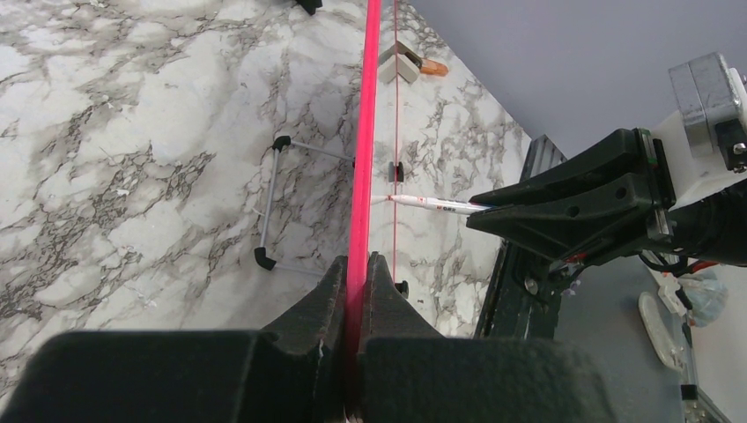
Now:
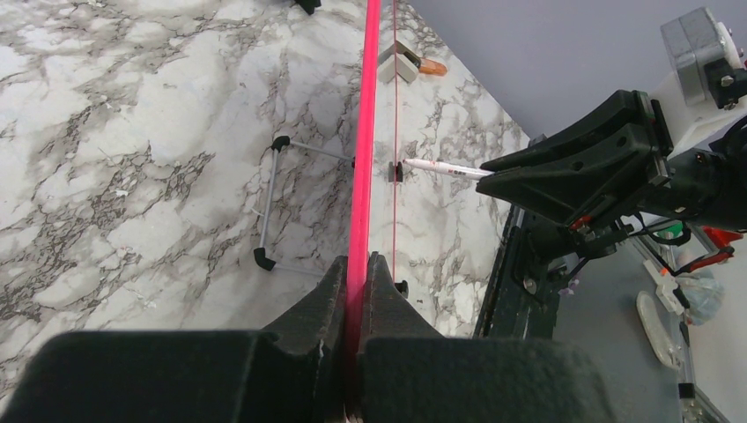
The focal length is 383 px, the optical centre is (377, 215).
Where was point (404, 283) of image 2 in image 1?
[405, 283]
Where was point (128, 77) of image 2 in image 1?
[129, 77]
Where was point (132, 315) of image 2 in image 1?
[133, 313]
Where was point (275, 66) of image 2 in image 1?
[276, 66]
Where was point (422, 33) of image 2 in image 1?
[423, 33]
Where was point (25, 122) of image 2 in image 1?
[27, 122]
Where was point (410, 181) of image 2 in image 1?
[411, 182]
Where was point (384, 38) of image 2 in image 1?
[385, 38]
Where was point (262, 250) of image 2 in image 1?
[262, 250]
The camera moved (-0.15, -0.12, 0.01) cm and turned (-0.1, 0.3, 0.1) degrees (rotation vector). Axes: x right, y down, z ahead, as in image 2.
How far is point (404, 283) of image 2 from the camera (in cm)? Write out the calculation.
In image 1: (405, 283)
Lens distortion: small
Corrected for the turn = (405, 283) rotated by (0.1, -0.3, -0.1) degrees = (403, 282)
Shift in x = 403 - 404 = -1 px, too small to triangulate
Depth by eye ≈ 45.2 cm
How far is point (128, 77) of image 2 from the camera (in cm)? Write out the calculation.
In image 1: (129, 77)
Lens distortion: small
Corrected for the turn = (129, 77) rotated by (0.1, -0.3, -0.1) degrees = (126, 76)
Shift in x = 126 - 128 = -2 px, too small to triangulate
Depth by eye ≈ 35.9 cm
